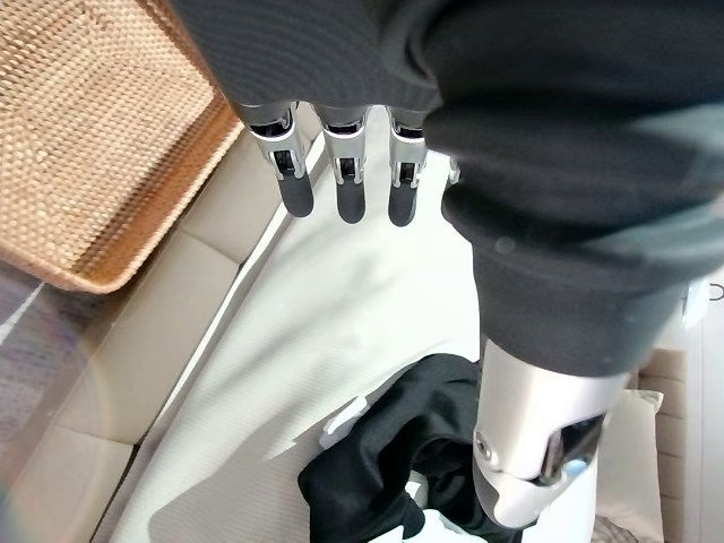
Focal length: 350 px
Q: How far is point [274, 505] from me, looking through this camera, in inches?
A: 12.6
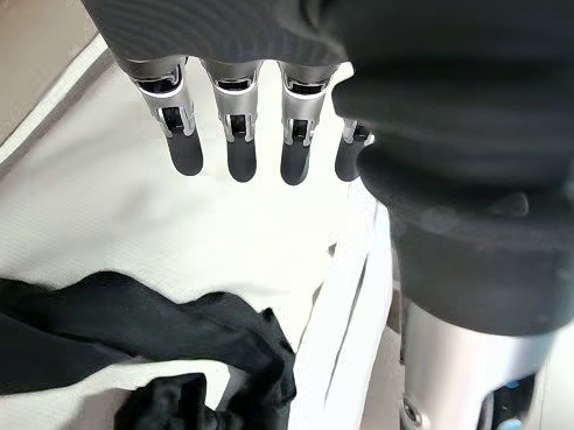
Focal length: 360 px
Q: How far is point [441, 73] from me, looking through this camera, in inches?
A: 1.9
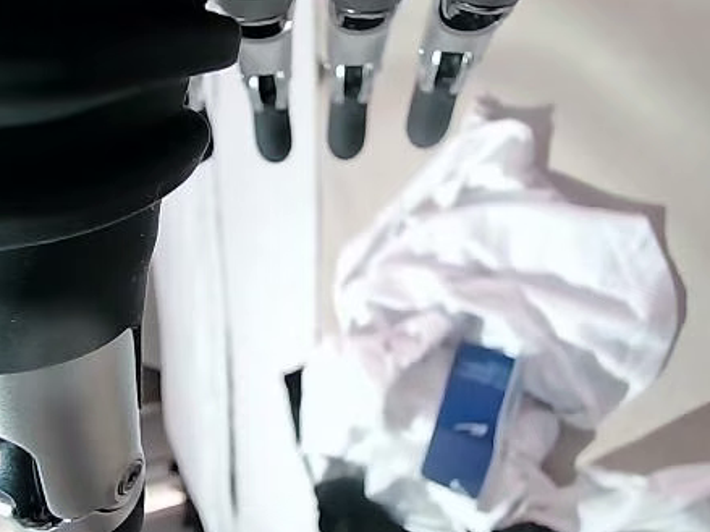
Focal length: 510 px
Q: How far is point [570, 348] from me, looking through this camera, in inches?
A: 15.1
